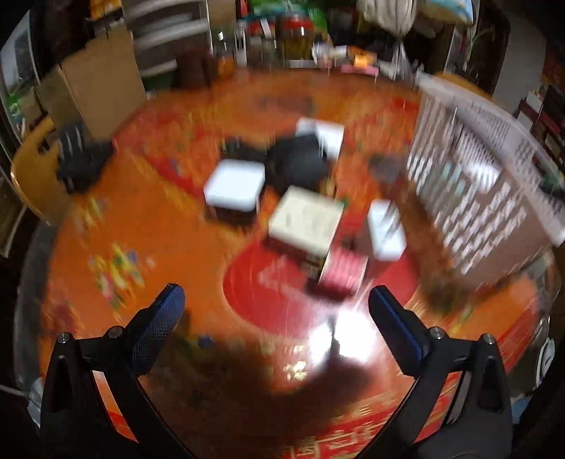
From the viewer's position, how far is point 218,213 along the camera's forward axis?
213 millimetres

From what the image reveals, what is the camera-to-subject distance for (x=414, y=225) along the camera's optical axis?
0.215 meters

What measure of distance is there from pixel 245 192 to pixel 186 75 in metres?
0.432

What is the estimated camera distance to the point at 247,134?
0.312m

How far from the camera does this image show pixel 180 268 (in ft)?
0.627

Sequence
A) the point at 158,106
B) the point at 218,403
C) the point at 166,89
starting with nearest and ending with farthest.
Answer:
the point at 218,403
the point at 158,106
the point at 166,89

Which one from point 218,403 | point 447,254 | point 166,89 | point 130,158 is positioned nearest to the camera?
point 218,403

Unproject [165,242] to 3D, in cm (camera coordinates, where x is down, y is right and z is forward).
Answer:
(2.1, -11.7, 20.7)

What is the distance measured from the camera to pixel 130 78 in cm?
32.3

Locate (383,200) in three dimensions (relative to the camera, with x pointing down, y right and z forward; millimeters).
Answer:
(-26, 128, 236)

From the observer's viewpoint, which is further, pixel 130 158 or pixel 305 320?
pixel 130 158

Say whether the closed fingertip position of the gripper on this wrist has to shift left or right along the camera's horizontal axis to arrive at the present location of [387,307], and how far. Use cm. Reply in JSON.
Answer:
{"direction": "right", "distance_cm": 5.0}

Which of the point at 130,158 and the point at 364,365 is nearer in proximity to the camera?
the point at 364,365

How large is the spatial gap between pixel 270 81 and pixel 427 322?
0.558m

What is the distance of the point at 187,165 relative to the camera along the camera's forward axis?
274mm

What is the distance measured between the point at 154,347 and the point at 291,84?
1.771 feet

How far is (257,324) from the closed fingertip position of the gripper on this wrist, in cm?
6.1

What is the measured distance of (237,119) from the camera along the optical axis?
340 millimetres

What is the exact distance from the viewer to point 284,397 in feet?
0.421

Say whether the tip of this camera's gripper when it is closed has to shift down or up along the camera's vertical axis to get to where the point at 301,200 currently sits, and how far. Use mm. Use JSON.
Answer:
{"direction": "up", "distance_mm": 55}

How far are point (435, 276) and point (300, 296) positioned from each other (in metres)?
0.149

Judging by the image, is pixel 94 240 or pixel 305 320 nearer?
pixel 305 320

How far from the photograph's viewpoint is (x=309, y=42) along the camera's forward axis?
468 millimetres

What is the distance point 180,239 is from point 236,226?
0.060m

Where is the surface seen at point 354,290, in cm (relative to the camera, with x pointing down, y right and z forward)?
(5.2, 6.0, 15.3)

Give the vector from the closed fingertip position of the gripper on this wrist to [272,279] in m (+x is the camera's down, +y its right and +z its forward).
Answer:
(0.016, -0.003, 0.056)

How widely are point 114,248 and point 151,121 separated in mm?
295
